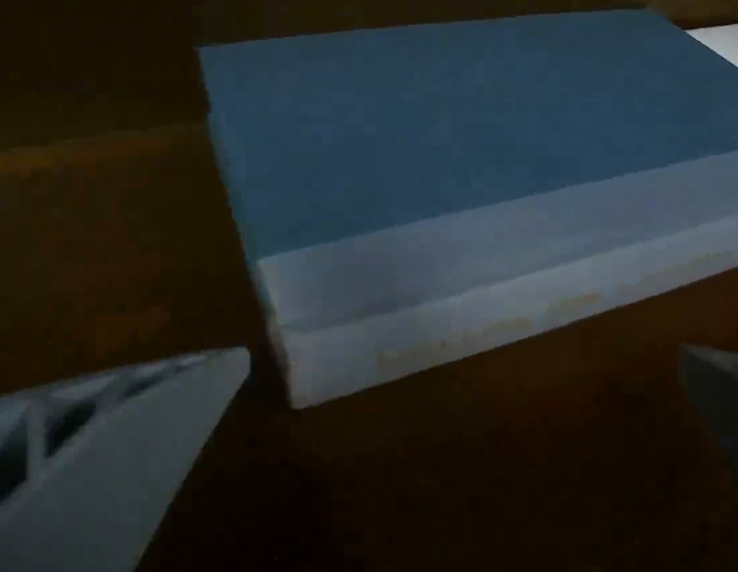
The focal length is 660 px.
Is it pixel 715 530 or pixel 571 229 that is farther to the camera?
pixel 571 229

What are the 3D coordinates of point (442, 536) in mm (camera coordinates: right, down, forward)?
(18, 62, 165)

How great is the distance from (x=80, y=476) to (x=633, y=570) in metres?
0.13

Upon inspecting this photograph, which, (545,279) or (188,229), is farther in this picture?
(188,229)

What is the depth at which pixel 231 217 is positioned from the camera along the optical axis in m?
0.24

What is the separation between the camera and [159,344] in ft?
0.67

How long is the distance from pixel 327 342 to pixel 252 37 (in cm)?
16.1

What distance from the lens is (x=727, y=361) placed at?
97mm

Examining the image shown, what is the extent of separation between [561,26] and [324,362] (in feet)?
0.71

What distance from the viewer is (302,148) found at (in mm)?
222

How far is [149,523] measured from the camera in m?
0.09

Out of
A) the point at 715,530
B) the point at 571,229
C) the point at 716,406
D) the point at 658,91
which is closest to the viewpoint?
the point at 716,406

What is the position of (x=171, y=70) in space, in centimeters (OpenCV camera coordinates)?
(-8.5, -8.9, 27.2)

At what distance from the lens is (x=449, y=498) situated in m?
0.17

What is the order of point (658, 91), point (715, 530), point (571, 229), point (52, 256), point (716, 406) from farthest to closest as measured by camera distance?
point (658, 91), point (52, 256), point (571, 229), point (715, 530), point (716, 406)

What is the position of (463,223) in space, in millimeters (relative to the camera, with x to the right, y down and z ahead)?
(28, -18, 198)

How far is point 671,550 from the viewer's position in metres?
0.16

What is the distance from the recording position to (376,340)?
0.18m

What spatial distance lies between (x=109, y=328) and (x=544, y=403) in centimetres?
13.3

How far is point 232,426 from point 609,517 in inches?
4.02

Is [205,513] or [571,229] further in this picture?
[571,229]

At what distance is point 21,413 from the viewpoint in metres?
0.08

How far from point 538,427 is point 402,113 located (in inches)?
4.85
